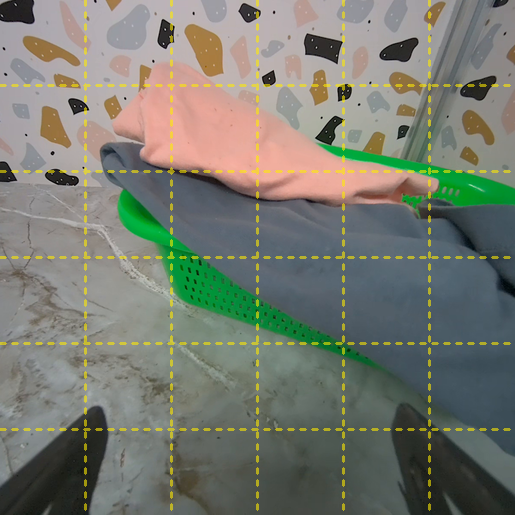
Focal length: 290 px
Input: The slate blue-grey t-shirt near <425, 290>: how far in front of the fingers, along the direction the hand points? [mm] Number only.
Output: 51
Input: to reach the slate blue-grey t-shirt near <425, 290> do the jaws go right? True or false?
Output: true
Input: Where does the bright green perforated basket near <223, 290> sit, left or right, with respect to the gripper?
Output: left
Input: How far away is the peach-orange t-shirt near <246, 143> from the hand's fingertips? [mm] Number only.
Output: 184
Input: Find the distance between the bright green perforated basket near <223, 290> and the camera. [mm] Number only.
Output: 236
